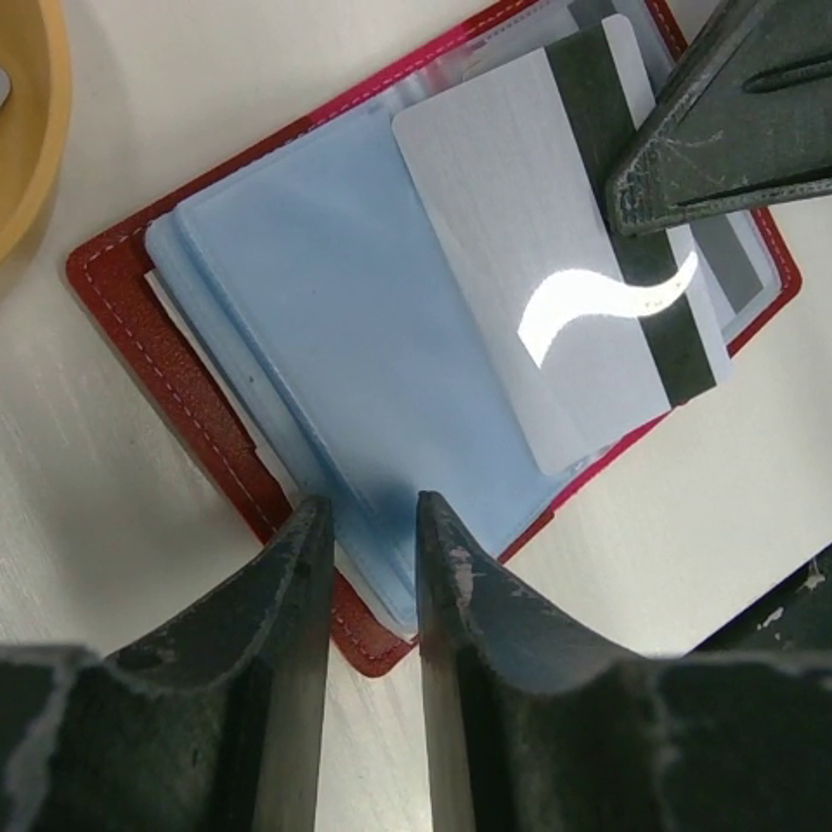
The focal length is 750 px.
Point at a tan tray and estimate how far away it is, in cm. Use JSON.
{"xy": [0, 189], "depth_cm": 12.5}
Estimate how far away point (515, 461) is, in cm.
16.4
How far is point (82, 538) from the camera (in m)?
0.136
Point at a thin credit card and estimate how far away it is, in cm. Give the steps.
Pixel: (588, 302)
Edge pixels: (504, 64), (658, 414)
Span in pixels = sqrt((658 - 504)^2 + (414 - 64)^2) = 382 px
Actual span ≈ 8.5 cm
Distance from the camera = focal length * actual span / span in pixels = 750 * 8.5 / 382 = 16.7 cm
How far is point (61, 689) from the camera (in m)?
0.033
